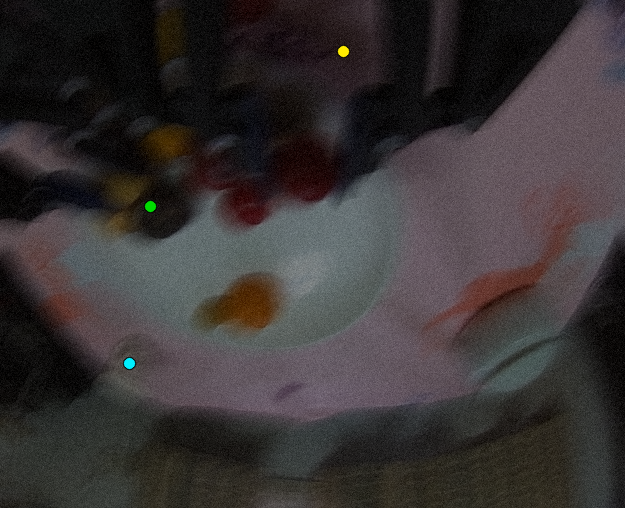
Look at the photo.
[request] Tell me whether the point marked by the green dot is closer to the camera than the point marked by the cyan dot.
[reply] yes
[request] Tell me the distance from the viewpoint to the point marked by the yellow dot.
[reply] ~12.2 cm
